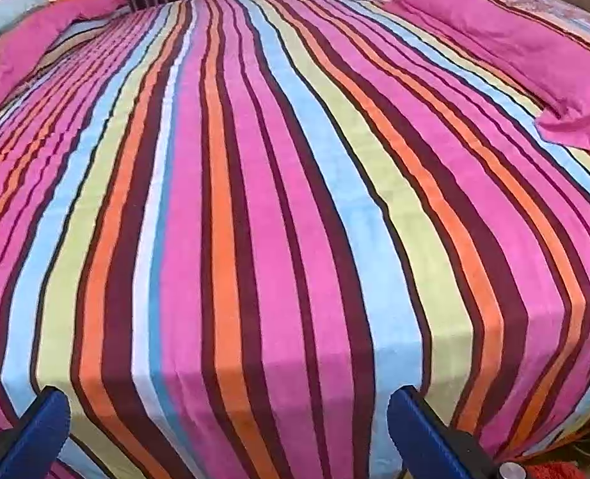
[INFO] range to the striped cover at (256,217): 30.2 cm.
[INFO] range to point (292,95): 46.0 cm.
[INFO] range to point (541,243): 26.3 cm.
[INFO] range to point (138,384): 22.2 cm.
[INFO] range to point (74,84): 63.7 cm.
